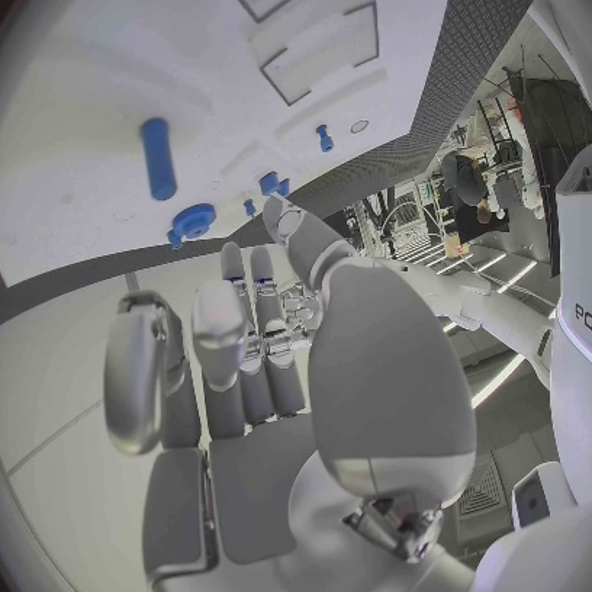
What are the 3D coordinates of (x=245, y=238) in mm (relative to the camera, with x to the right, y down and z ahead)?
(-137, -125, 516)

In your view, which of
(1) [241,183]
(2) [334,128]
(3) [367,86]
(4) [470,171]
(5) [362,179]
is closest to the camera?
(3) [367,86]

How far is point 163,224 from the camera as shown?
219 millimetres

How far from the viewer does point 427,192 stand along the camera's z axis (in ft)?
8.608

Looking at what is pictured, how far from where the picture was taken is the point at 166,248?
0.303m

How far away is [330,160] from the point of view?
0.252 m

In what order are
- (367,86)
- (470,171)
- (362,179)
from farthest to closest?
(470,171)
(362,179)
(367,86)

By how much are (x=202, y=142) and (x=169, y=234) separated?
161 millimetres

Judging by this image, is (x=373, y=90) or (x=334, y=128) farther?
(x=334, y=128)

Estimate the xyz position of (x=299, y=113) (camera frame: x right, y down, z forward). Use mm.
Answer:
(1, -127, 142)

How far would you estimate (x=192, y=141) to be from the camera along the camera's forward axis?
124 millimetres

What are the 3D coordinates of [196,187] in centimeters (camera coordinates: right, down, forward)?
(-11.1, -9.5, 18.9)

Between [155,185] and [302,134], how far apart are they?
0.144 meters

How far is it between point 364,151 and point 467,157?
179.0 centimetres

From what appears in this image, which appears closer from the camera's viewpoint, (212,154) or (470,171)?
(212,154)

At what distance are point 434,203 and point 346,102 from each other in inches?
138.43

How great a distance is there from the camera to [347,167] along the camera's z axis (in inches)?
12.50

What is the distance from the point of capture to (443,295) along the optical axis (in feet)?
1.240

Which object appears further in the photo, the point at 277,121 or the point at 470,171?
the point at 470,171

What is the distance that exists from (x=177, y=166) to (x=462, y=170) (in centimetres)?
194.4

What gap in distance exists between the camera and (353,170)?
0.339 metres

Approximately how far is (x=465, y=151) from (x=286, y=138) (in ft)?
6.610

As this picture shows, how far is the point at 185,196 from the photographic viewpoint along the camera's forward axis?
19.2cm
